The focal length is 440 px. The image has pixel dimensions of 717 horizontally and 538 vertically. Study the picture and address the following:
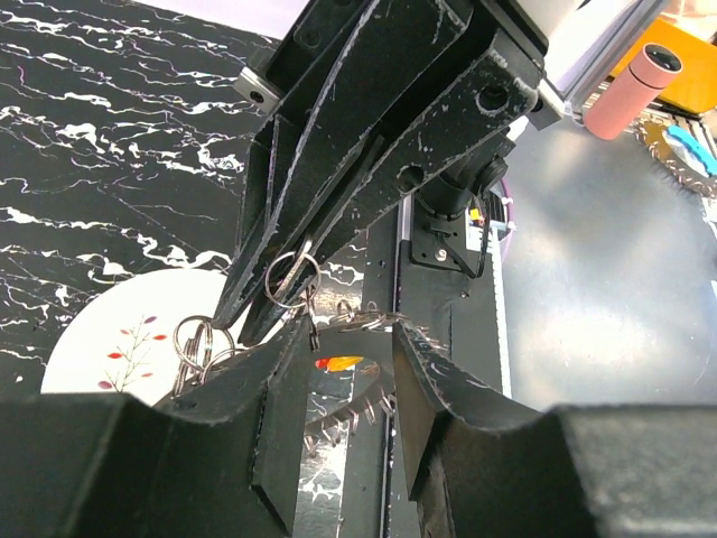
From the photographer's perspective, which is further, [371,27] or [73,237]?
[73,237]

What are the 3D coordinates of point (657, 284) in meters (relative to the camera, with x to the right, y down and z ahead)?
(0.409, 0.015, 0.595)

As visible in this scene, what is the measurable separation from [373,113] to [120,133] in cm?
49.7

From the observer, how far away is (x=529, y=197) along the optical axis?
617mm

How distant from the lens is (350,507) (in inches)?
15.02

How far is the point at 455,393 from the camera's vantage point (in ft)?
0.266

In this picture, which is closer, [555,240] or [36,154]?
[36,154]

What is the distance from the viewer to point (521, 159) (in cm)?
65.1

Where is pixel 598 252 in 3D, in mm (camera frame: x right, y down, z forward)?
(328, -28, 597)

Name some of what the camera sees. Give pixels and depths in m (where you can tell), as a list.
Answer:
- pink plate (102, 337): 0.391 m
- spiky keyring (337, 418)

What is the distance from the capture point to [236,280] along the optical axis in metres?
0.145

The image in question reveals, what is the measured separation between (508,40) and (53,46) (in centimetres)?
65.3

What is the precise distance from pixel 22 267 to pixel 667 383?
0.713 metres

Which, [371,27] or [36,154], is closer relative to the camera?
[371,27]

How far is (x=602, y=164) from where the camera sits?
0.691m

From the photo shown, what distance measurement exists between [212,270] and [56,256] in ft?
0.486

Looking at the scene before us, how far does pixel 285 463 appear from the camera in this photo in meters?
0.082

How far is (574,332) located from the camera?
0.524 m
